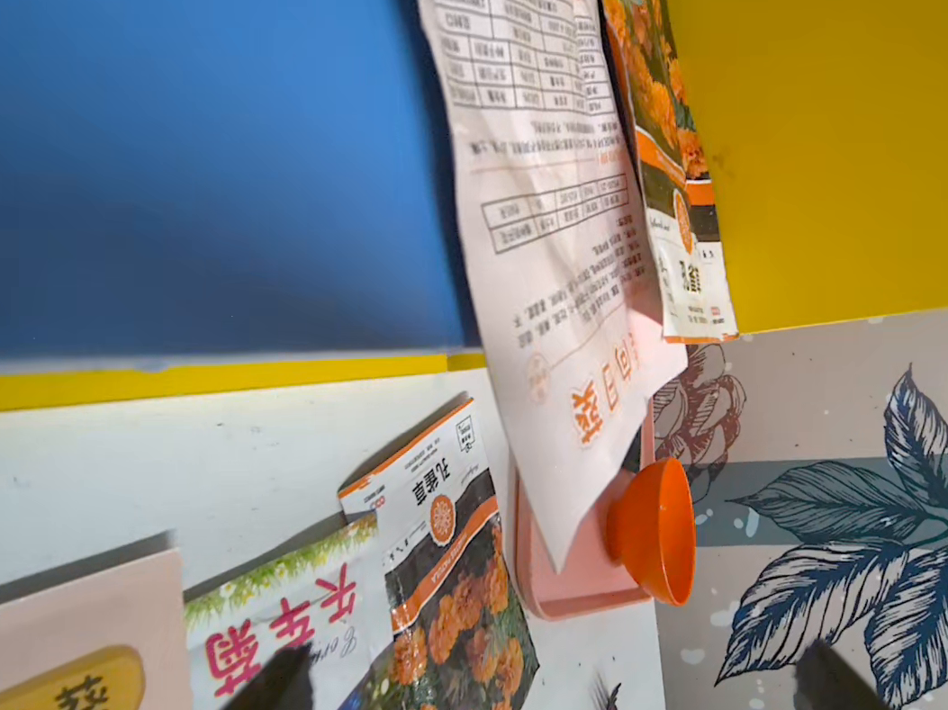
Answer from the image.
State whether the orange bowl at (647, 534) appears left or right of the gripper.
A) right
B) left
A

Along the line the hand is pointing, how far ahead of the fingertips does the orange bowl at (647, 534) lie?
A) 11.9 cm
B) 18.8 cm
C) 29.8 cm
C

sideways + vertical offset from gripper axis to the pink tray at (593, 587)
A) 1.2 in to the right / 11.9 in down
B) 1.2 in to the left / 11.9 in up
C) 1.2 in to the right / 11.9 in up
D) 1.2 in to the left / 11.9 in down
A

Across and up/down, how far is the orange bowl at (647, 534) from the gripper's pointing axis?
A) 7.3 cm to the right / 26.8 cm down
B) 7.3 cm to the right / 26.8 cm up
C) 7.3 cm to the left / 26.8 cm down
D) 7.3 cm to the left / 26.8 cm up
A

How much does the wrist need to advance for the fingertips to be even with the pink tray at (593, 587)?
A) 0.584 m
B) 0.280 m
B

